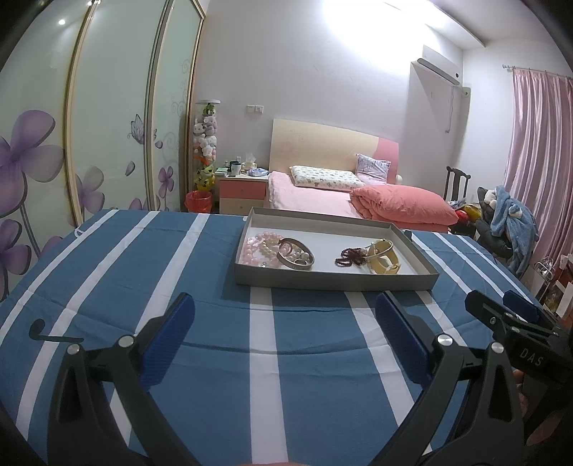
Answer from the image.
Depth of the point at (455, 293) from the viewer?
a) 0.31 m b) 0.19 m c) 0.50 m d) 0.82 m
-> a)
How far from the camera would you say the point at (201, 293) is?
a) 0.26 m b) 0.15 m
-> a)
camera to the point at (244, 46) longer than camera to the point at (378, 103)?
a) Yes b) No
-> b)
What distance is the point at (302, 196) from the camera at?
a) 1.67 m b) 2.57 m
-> a)
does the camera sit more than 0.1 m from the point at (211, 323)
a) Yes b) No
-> a)
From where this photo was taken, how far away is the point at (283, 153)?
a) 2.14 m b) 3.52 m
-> a)
